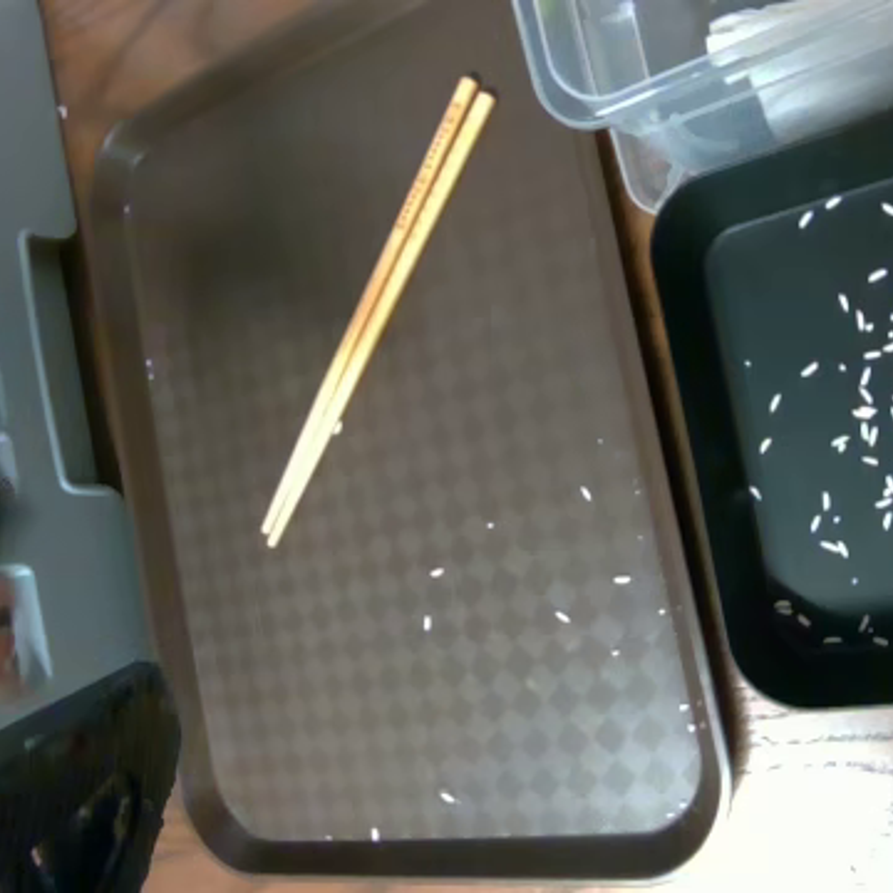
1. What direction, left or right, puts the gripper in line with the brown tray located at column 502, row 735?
left
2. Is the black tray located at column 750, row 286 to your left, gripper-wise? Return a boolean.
false
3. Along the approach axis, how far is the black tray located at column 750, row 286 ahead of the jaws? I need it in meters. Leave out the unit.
0.239
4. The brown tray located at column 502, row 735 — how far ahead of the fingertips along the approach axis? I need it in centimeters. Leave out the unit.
20.0
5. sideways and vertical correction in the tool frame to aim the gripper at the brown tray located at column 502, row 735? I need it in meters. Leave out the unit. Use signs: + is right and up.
[-0.028, -0.196]
